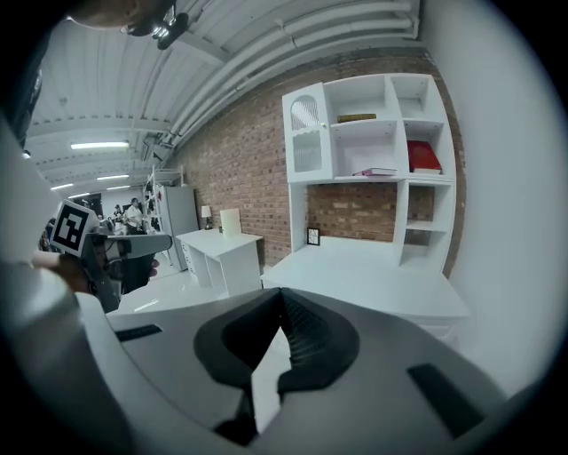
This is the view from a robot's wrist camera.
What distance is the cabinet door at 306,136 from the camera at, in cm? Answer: 75.1 cm.
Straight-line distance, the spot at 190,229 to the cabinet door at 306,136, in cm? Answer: 240.9 cm.
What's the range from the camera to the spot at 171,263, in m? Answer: 2.278 m.
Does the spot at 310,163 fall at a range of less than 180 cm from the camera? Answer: Yes.
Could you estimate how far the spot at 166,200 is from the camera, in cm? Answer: 179.9 cm.
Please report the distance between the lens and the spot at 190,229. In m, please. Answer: 2.188 m.
